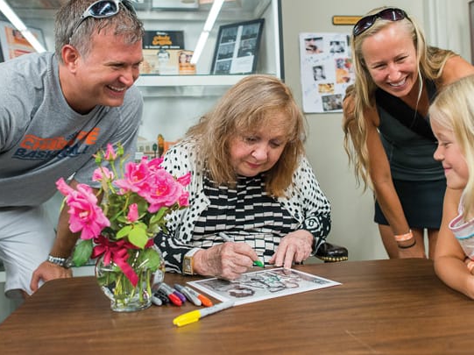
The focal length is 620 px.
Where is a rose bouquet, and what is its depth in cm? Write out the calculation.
Location: (123, 223)
Edge pixels: (116, 308), (123, 149)
Apparent size = √((123 − 116)² + (308 − 149)²) = 159 px
True size ≈ 30.3 cm
Distance = focal length × true size ÷ apparent size = 620 × 30.3 ÷ 159 = 118.2 cm
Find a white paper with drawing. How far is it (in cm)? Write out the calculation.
Location: (261, 286)
Edge pixels: (189, 284), (338, 282)
Apparent size = √((338 − 189)² + (284 − 282)²) = 149 px
True size ≈ 33.0 cm
Distance = focal length × true size ÷ apparent size = 620 × 33.0 ÷ 149 = 137.3 cm
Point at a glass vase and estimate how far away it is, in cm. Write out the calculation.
Location: (123, 285)
Edge pixels: (107, 296), (162, 259)
Apparent size = √((162 − 107)² + (296 − 259)²) = 66 px
True size ≈ 13.2 cm
Distance = focal length × true size ÷ apparent size = 620 × 13.2 ÷ 66 = 124.0 cm
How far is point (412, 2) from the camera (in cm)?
306.7
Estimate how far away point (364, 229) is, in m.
3.018
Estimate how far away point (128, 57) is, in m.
1.677
